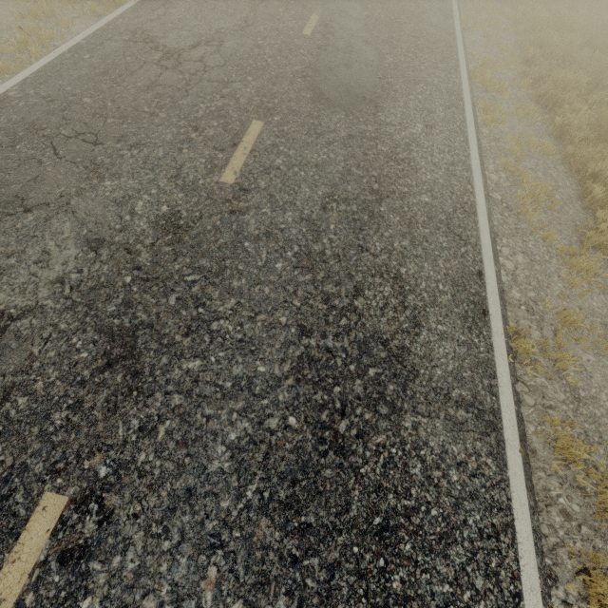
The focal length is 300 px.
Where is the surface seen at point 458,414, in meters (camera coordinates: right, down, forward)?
(1.50, 1.07, 2.95)

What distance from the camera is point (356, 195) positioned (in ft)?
13.8

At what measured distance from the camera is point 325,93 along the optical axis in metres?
5.39

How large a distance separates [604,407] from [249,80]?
6877mm

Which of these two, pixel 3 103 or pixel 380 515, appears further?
pixel 3 103

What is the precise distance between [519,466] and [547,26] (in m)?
12.6

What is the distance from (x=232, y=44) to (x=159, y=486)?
23.8 ft

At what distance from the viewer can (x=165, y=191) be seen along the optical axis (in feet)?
12.1

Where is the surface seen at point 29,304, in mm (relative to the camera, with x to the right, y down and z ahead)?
(-2516, 4, 2791)

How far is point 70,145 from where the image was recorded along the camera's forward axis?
391 cm

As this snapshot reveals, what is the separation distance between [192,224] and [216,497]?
2734 mm

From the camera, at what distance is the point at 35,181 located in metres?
3.54

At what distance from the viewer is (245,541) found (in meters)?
2.18

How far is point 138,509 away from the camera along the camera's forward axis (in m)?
2.17

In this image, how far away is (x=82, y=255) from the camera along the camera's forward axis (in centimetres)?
312

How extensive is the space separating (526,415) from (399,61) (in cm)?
727

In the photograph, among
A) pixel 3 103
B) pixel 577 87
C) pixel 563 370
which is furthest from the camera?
pixel 577 87

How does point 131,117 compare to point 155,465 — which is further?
point 131,117

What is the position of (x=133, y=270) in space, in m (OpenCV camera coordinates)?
(-1.74, -0.34, 3.11)

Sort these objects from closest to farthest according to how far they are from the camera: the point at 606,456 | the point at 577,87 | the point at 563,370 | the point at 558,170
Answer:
1. the point at 606,456
2. the point at 563,370
3. the point at 558,170
4. the point at 577,87

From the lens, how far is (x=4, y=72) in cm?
479

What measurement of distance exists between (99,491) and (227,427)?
96 cm

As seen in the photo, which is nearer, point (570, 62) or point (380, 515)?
point (380, 515)
